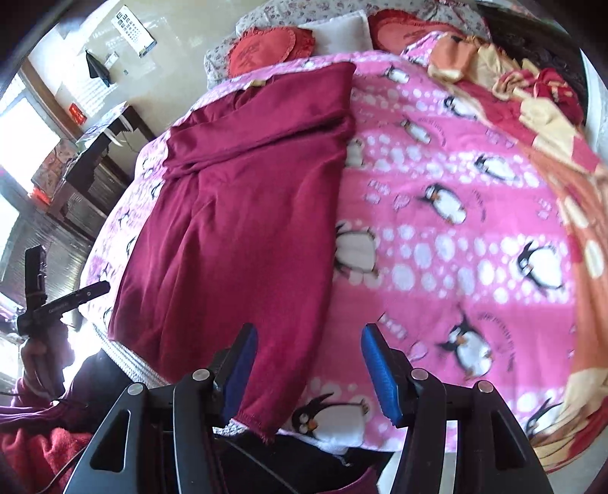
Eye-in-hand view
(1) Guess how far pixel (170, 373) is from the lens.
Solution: about 6.9 in
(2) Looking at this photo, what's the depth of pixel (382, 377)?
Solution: about 3.1 in
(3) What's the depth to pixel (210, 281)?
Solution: about 8.8 in
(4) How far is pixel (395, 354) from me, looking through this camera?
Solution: about 3.4 in
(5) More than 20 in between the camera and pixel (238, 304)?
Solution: no
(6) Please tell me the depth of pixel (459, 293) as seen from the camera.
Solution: about 6.4 in
